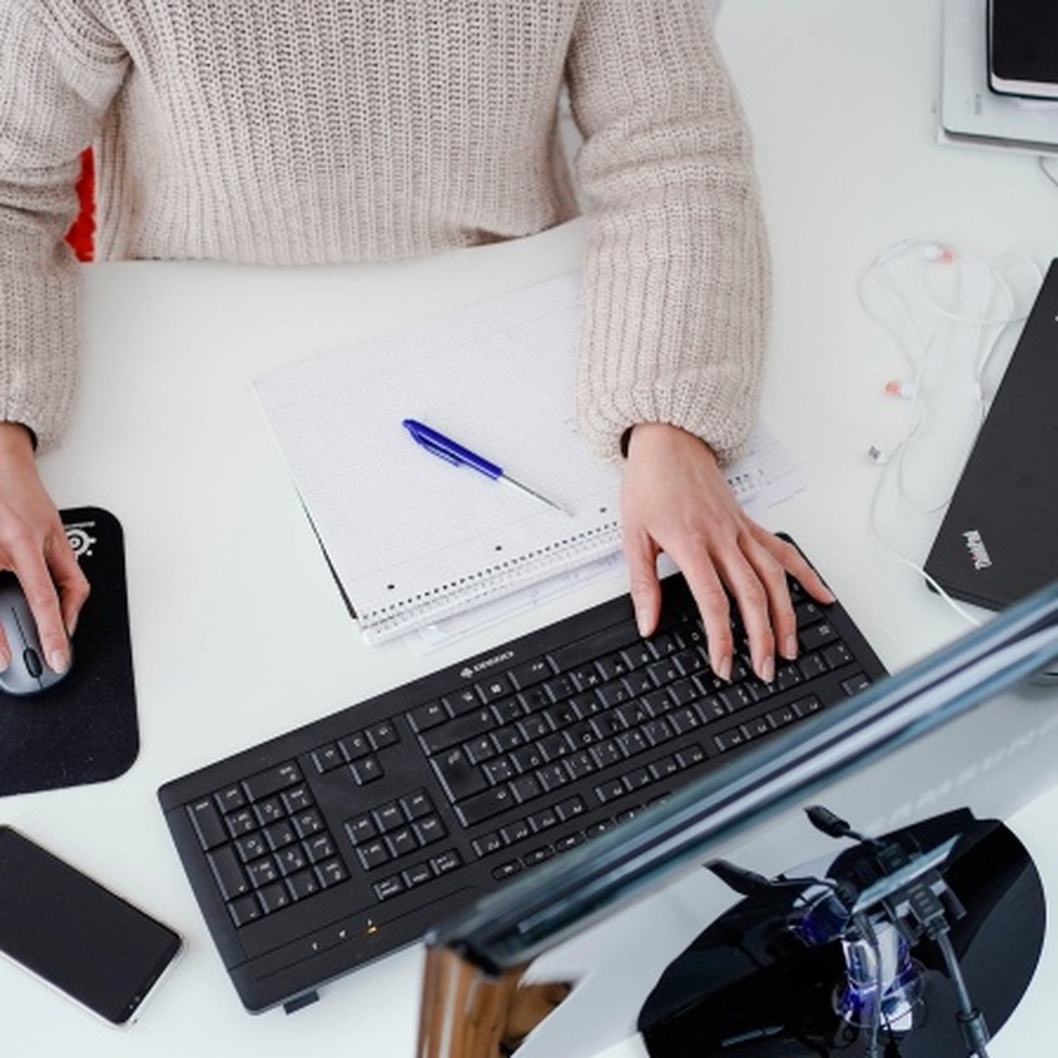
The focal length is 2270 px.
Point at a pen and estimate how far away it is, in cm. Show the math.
Location: (468, 459)
Endpoints: (405, 423), (567, 513)
Apparent size = sqrt((567 - 405)**2 + (513 - 423)**2) = 185 px
True size ~ 13.6 cm
Depth = focal length * true size / apparent size = 2270 * 13.6 / 185 = 166.9 cm
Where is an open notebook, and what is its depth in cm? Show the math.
Location: (426, 499)
Endpoints: (317, 527), (572, 390)
Apparent size = sqrt((572 - 317)**2 + (527 - 390)**2) = 289 px
True size ~ 21.2 cm
Depth = focal length * true size / apparent size = 2270 * 21.2 / 289 = 166.5 cm
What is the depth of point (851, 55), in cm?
196.0
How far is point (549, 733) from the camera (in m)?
1.54
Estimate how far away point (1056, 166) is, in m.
1.89
